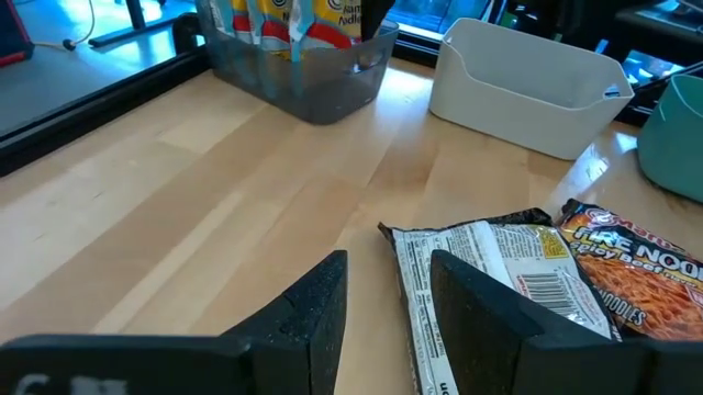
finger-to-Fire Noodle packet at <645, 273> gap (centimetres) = 23
